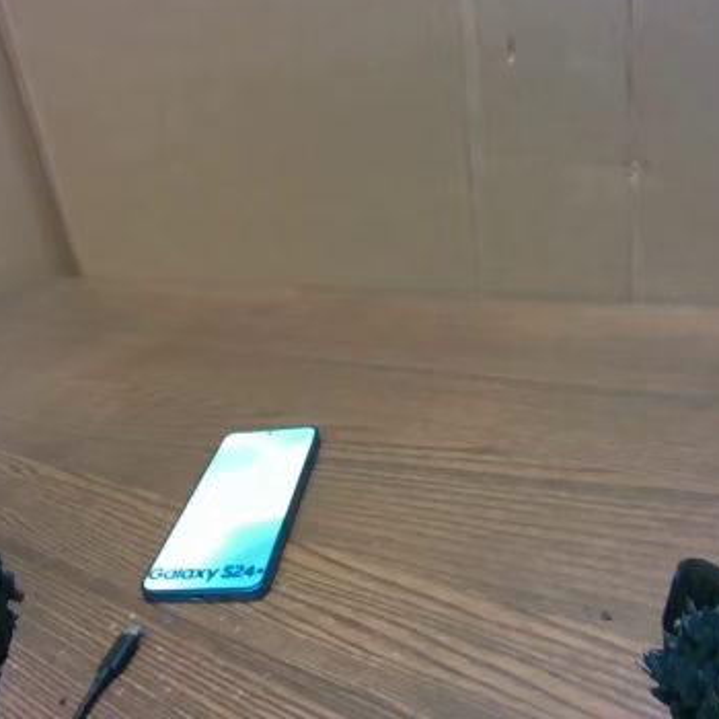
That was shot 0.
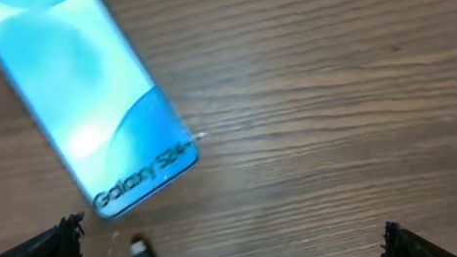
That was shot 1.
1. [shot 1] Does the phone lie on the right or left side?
left
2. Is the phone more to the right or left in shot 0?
left
